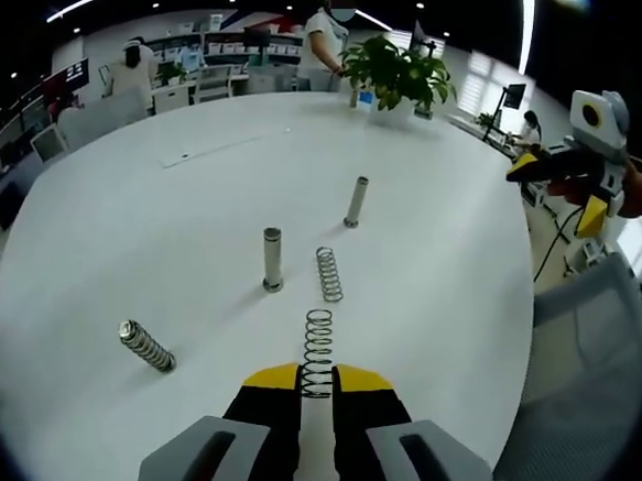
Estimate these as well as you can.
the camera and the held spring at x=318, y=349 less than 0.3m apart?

yes

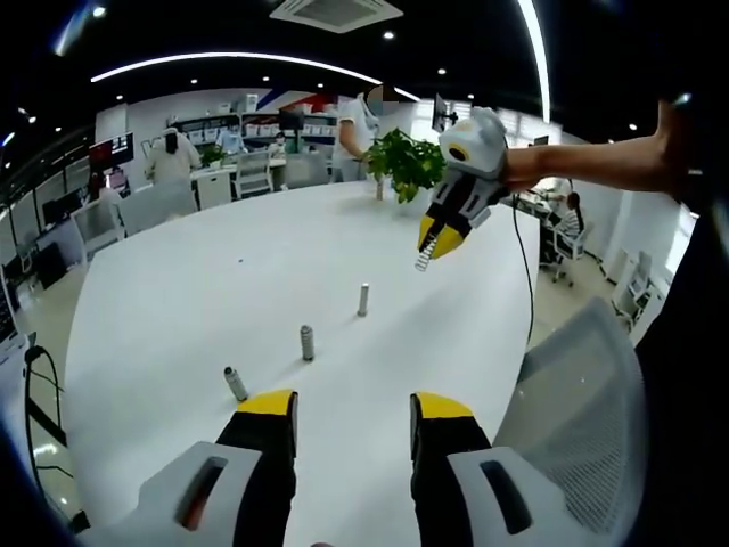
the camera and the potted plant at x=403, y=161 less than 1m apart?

yes

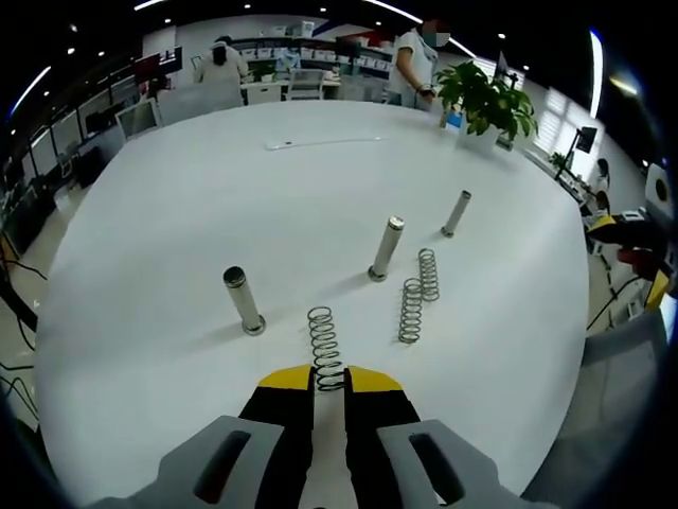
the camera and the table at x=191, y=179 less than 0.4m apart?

yes

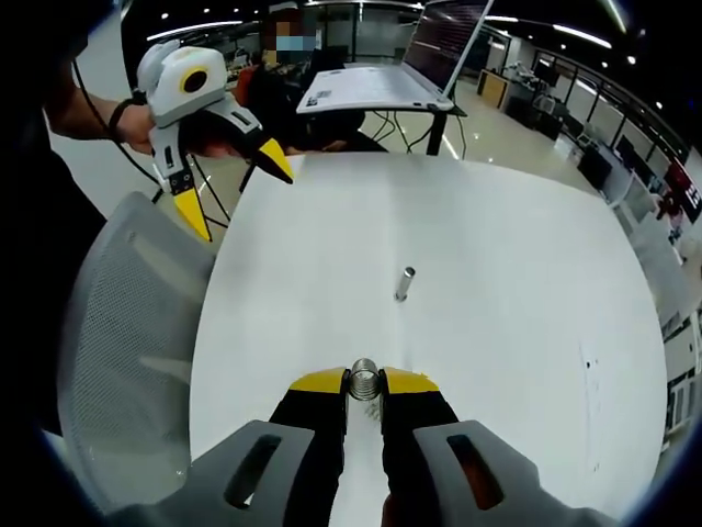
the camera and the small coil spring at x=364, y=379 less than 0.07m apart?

no

